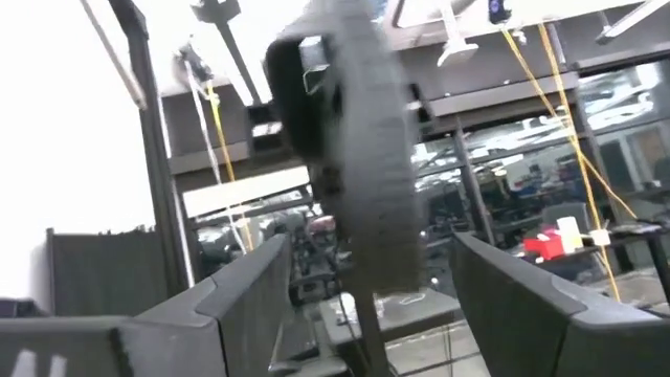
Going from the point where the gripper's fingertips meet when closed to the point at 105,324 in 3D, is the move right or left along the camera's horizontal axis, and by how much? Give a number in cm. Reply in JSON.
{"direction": "left", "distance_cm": 3.5}

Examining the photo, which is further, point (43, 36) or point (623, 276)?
point (623, 276)

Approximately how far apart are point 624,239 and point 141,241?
13.941 feet

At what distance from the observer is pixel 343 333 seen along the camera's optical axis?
120.5cm

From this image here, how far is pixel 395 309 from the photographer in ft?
4.183

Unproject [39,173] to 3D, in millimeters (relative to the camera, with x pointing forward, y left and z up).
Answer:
(2820, 2550, 143)

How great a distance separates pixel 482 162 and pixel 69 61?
15.057ft

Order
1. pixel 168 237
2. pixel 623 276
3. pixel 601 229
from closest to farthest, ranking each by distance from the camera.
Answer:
pixel 168 237 < pixel 601 229 < pixel 623 276

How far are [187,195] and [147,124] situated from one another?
11.711 ft

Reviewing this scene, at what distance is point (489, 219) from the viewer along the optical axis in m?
4.307

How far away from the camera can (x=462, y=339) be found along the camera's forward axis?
3094 millimetres

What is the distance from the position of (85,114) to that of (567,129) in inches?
219.63

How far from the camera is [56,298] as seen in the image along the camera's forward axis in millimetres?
2657

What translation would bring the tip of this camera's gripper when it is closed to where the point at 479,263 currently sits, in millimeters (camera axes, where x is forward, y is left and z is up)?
(-24, -25, 0)

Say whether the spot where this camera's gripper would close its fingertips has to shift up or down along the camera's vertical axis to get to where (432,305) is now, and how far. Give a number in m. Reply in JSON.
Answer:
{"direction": "down", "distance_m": 0.402}

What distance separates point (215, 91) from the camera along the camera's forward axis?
3906 millimetres

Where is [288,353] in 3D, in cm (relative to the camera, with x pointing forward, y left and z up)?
(122.0, 19.2, -59.1)

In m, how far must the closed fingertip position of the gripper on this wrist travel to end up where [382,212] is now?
0.019

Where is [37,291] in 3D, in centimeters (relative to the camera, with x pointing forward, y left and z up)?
(258.9, 235.6, -78.4)

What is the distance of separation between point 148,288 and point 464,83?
4371mm

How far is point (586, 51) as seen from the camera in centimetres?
437.2

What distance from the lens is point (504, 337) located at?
0.076 metres

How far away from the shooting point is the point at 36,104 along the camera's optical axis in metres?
2.861

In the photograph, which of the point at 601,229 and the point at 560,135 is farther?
the point at 560,135

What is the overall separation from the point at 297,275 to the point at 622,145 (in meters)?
4.427

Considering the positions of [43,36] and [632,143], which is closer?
[43,36]

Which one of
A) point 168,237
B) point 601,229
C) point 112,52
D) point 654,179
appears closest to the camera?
point 112,52
